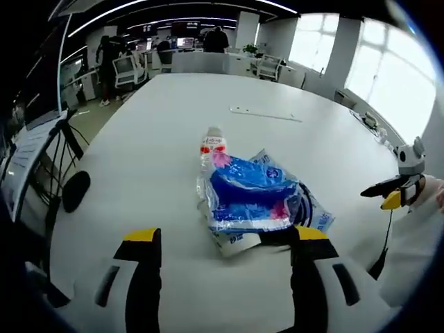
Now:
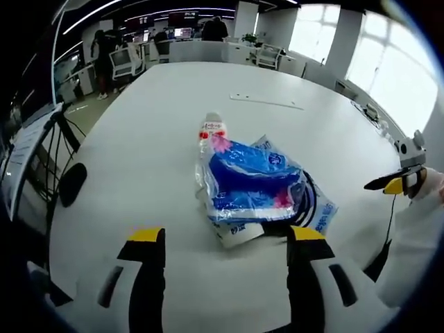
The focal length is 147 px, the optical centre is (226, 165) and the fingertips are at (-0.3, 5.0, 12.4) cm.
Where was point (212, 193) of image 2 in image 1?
[213, 206]
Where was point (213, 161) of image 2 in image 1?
[214, 177]
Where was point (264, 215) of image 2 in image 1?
[261, 226]
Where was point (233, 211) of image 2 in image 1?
[232, 222]
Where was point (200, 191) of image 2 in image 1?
[201, 202]
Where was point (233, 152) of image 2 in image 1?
[232, 167]
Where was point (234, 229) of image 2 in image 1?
[233, 238]
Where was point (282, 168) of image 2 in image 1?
[279, 181]
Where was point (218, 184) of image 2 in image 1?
[218, 197]
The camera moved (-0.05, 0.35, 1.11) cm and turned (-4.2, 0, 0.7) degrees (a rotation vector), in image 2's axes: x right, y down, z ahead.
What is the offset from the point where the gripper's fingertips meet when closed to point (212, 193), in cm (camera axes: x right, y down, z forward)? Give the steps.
Match in image 1: (213, 206)
Lens distortion: small
With the camera's turn undone = (213, 206) rotated by (4.2, 0, -0.7) degrees = (214, 195)
Parallax in x = 214 − 212 = 2 px, too small to triangulate
Depth by eye ≈ 15.3 cm
Right of the camera = (x − centre x) × depth ÷ focal length = (212 − 226) × 15.3 ÷ 147 = -1.5 cm
Down from the camera = (y − centre y) × depth ÷ focal length = (193 − 165) × 15.3 ÷ 147 = 2.9 cm
Offset = (right, down, depth) − fingertips = (-1.5, 2.9, 15.3) − (-0.3, 5.0, 12.4) = (-1.2, -2.1, 2.9) cm
Would the fingertips close on that exact spot? no
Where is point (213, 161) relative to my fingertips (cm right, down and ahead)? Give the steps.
Match in image 1: (214, 177)
Lens distortion: small
With the camera's turn undone = (214, 177) rotated by (4.2, 0, -0.7) degrees = (214, 166)
Parallax in y = 166 − 161 = 5 px, too small to triangulate
Depth by eye ≈ 16.2 cm
Right of the camera = (x − centre x) × depth ÷ focal length = (213 − 226) × 16.2 ÷ 147 = -1.4 cm
Down from the camera = (y − centre y) × depth ÷ focal length = (161 − 165) × 16.2 ÷ 147 = -0.4 cm
Offset = (right, down, depth) − fingertips = (-1.4, -0.4, 16.2) − (-0.3, 5.0, 12.4) = (-1.1, -5.4, 3.8) cm
Would the fingertips close on that exact spot? no
